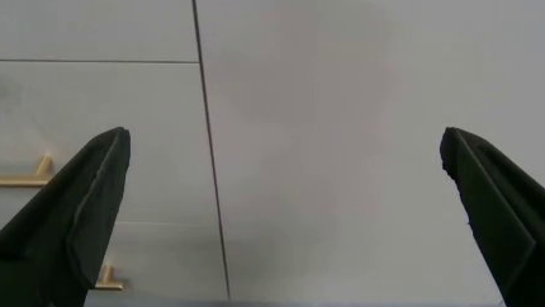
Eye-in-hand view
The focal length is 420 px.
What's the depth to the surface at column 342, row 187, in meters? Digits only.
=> 0.384
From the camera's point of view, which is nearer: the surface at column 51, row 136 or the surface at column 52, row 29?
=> surface at column 52, row 29
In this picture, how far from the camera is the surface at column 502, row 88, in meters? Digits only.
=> 0.286
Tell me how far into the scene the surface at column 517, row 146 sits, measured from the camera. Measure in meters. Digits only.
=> 0.343
